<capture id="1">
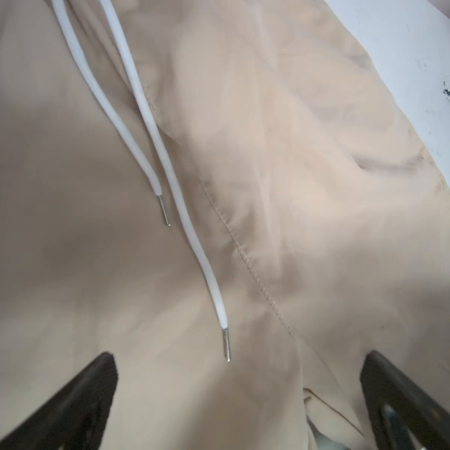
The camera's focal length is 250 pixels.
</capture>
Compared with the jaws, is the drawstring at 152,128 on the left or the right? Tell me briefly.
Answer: Going by the photo, left.
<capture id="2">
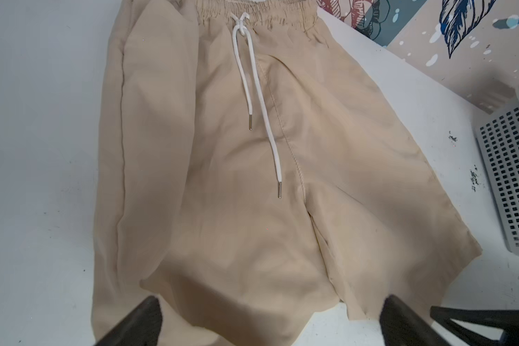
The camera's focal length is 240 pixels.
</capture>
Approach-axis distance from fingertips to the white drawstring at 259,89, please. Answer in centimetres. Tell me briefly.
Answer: 29.4 cm along the approach axis.
